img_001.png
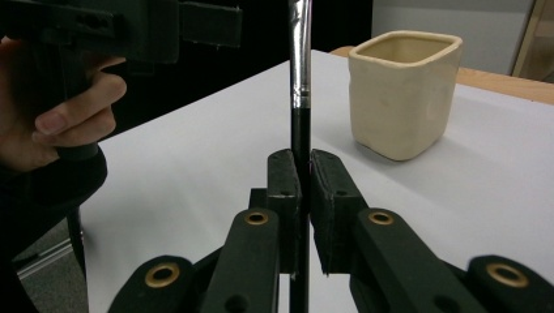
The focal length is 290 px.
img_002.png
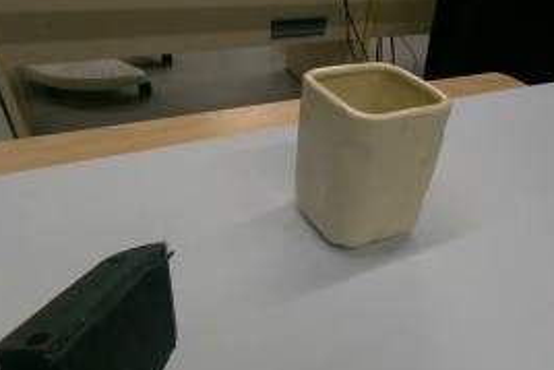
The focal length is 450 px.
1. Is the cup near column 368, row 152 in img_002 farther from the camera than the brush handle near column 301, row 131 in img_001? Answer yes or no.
Yes.
